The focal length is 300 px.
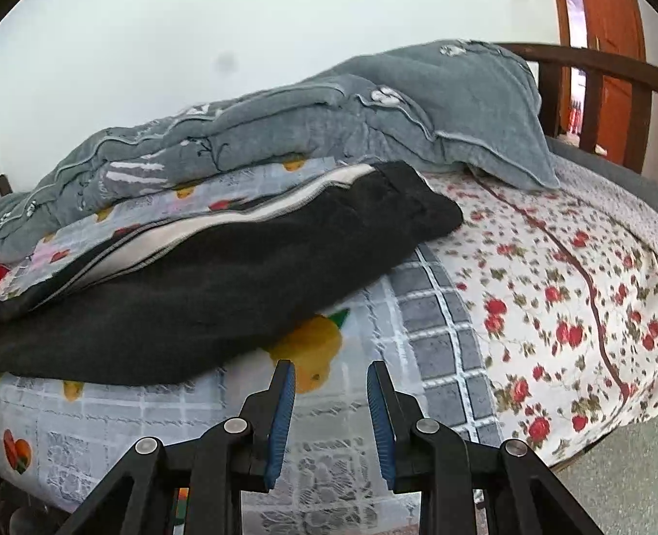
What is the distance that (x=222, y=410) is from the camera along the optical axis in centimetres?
18.9

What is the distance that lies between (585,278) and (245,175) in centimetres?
60.1

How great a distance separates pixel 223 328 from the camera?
0.215 m

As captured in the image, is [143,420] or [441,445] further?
[143,420]

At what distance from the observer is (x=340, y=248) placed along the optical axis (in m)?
0.240

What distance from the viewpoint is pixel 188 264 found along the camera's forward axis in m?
0.317

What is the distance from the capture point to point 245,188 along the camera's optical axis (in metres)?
0.556

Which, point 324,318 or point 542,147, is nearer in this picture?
point 324,318

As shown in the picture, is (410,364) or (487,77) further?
(487,77)

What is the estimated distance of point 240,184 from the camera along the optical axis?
1.857 feet

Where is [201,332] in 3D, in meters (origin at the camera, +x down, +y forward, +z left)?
(0.049, 0.215, 0.100)

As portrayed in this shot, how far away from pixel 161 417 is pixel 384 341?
0.185 metres

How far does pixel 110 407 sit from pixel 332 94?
0.591 metres

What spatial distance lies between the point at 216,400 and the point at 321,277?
123 mm

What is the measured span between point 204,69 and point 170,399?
2.890 ft

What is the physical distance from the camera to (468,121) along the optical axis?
0.419 m

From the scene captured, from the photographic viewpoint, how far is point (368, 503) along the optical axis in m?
0.143

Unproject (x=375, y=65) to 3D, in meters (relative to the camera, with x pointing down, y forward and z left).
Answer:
(-0.482, 0.585, -0.107)

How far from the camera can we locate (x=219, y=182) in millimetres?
583

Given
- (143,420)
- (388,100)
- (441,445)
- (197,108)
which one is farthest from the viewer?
(197,108)

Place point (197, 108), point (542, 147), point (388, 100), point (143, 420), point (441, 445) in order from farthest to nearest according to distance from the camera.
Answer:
point (197, 108)
point (388, 100)
point (542, 147)
point (143, 420)
point (441, 445)

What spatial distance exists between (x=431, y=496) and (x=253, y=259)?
28.4 centimetres

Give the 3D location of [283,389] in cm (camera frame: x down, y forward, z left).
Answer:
(4.0, 9.3, 1.5)
